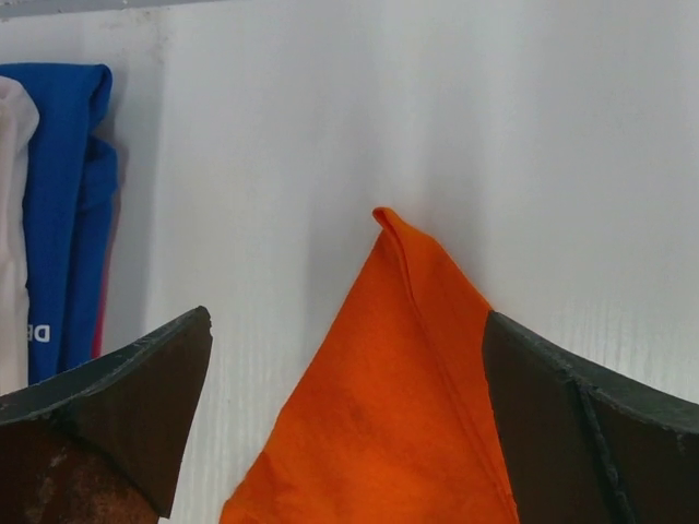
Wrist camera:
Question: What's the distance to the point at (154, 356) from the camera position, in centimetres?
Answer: The depth of the point at (154, 356) is 10.5 cm.

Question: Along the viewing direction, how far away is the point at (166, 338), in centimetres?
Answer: As far as I can tell, the point at (166, 338) is 11.4 cm from the camera.

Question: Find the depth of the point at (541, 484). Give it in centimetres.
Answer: Relative to the camera, the point at (541, 484) sits at a depth of 10.4 cm.

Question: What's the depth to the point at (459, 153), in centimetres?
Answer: Measured from the camera, the point at (459, 153) is 20.3 cm away.

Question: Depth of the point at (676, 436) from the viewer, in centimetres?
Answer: The point at (676, 436) sits 6.2 cm from the camera.

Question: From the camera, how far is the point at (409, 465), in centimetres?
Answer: The point at (409, 465) is at a depth of 19.9 cm.

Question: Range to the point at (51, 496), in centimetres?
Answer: Measured from the camera, the point at (51, 496) is 6.9 cm away.

